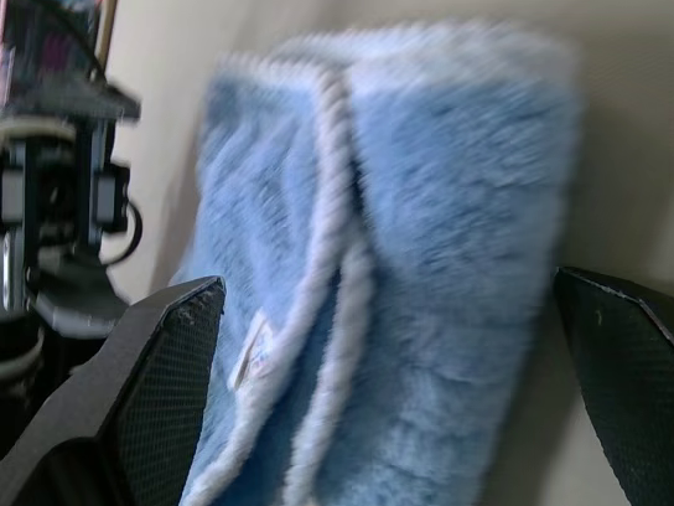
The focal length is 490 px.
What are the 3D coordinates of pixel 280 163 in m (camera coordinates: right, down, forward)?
(-0.014, -0.023, 0.123)

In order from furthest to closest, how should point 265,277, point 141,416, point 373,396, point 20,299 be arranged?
point 20,299 > point 265,277 > point 373,396 > point 141,416

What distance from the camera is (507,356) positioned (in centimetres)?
8.7

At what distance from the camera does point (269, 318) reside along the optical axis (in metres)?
0.126

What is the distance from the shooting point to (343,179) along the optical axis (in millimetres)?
93

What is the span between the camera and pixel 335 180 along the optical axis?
93 mm

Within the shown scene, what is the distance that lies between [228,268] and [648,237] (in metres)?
0.123

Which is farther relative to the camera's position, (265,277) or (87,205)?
(87,205)

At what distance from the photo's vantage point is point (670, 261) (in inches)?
3.35

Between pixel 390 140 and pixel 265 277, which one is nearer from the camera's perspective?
pixel 390 140

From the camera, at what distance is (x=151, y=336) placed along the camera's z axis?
0.069 meters

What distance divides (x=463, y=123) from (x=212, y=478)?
0.298ft

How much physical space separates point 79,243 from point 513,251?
0.639ft

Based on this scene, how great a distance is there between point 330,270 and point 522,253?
3.6 centimetres

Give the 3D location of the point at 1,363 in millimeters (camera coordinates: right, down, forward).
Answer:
(-227, 75, 332)

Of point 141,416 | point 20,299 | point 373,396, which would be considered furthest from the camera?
point 20,299

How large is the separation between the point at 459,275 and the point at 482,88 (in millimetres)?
30

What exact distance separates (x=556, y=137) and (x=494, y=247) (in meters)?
0.020

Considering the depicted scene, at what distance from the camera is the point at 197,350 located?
8.5cm

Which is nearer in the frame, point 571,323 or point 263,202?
point 571,323

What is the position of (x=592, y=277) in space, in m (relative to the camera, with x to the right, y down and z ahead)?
(0.043, 0.004, 0.081)

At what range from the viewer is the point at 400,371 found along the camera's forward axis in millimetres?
91

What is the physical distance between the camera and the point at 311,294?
100mm
